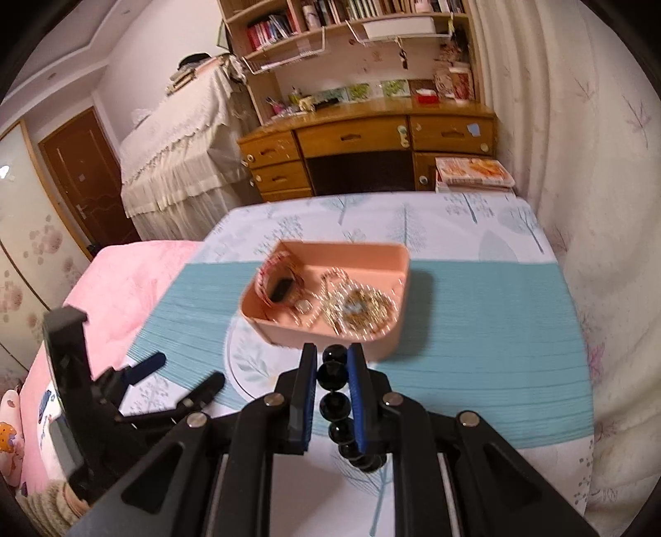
| farther from lens, point (399, 236) or point (461, 346) | point (399, 236) |
| sensor-to-point (222, 436) distance (inches) | 2.5 |
| point (291, 139) to point (399, 236) straight line (inches) | 36.2 |
